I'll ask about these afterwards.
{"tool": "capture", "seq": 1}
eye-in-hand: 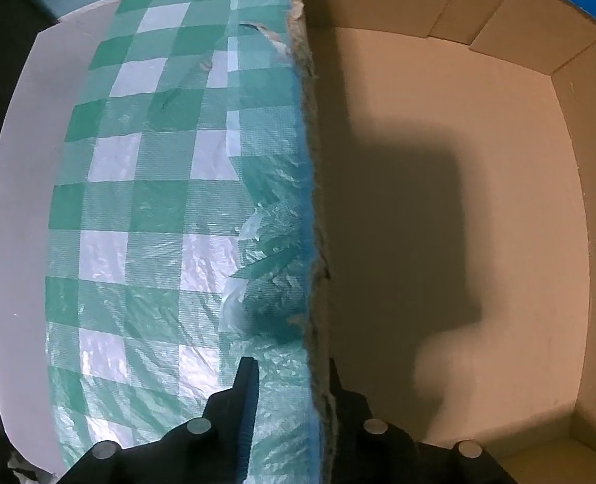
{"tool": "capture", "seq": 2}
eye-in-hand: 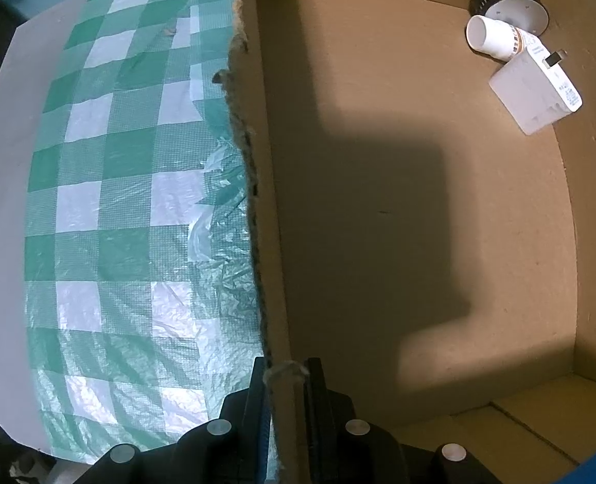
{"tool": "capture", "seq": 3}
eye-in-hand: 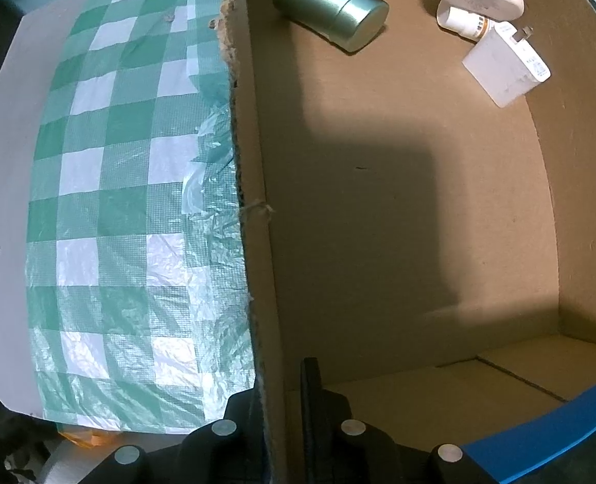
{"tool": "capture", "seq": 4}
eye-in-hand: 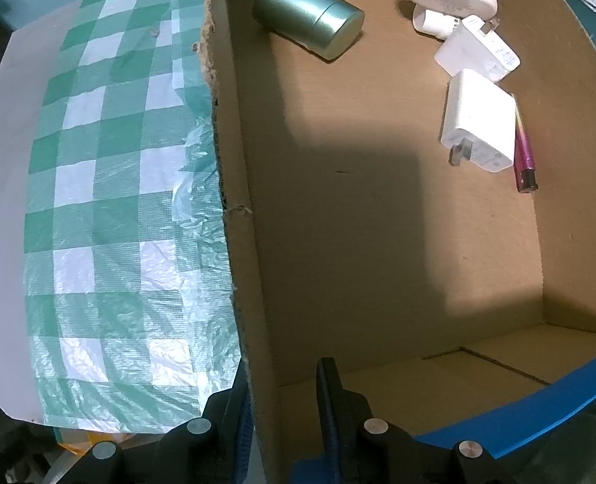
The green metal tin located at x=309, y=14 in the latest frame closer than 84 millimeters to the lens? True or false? false
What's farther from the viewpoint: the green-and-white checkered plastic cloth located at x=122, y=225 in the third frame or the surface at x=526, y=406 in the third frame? the green-and-white checkered plastic cloth located at x=122, y=225 in the third frame
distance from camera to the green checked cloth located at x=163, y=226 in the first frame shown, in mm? about 161 millimeters
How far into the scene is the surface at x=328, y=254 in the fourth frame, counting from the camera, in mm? about 183 millimeters
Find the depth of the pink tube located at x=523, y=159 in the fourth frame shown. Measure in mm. about 190 millimeters
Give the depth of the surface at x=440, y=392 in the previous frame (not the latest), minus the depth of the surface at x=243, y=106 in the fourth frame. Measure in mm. -54 millimeters
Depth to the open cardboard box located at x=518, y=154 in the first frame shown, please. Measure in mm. about 170 millimeters
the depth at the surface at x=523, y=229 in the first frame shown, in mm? about 165 millimeters
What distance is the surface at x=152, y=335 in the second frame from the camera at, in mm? about 153 millimeters
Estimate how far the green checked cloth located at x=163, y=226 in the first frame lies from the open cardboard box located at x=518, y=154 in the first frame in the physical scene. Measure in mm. about 228 millimeters
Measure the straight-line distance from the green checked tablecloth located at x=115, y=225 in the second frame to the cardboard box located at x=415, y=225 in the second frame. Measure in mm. about 166 millimeters
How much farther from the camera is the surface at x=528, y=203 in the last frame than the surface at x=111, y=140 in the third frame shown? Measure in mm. 33 millimeters
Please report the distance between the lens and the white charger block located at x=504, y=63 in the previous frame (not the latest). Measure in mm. about 158 millimeters
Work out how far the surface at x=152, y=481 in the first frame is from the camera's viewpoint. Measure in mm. about 49 millimeters
